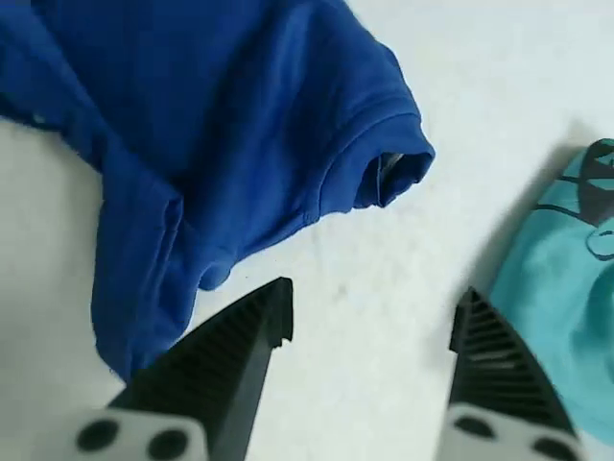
Give me the depth of the folded teal shirt at (566, 279). Answer in centimetres.
22.4 centimetres
What distance separates pixel (532, 321) from the camera? Answer in centimetres.
21.4 centimetres
quick q: pixel (396, 165) under 50 centimetres from the cam?
yes
From the camera, how far is pixel (174, 224)? Answer in centimetres.
20.4 centimetres
Figure out whether pixel (171, 445) or pixel (549, 212) is nearer the camera.
pixel (171, 445)
Give an estimate of the distance between the folded teal shirt at (566, 279) and pixel (174, 224). Answer in centimetres.
19.9 centimetres
From this vantage point, how far off is pixel (86, 173)? Answer in centimetres.
21.4 centimetres
How much is the distance from pixel (86, 173) to pixel (532, 321)? Answer in centimetres.
23.1 centimetres
